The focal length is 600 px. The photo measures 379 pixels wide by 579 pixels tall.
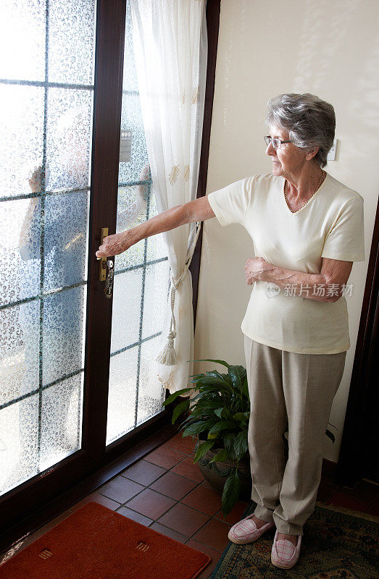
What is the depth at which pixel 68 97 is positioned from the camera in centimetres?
225

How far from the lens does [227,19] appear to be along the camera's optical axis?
9.55 ft

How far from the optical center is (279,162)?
2.17 metres

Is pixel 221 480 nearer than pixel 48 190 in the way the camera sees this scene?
No

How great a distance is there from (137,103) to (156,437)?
1721mm

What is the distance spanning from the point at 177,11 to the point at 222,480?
2.10m

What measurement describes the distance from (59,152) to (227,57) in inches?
44.9

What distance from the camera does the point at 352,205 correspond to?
2092 millimetres

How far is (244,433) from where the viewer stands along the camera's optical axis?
8.61 ft

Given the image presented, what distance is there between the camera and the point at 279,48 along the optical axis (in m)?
2.79

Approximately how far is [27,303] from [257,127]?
4.63ft

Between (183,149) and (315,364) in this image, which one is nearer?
(315,364)

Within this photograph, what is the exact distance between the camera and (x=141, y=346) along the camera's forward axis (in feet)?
10.0

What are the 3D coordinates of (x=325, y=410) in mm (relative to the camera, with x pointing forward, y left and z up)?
(2330, -525, -465)

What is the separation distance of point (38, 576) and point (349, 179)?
205 centimetres

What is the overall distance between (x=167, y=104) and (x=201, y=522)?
1.84m

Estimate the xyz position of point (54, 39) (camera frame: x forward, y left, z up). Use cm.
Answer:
(215, 48, 89)

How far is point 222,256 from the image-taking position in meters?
3.14

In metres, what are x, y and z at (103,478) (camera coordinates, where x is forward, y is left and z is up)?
(2.82, 0.40, -0.88)

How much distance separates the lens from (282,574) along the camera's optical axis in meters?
2.33
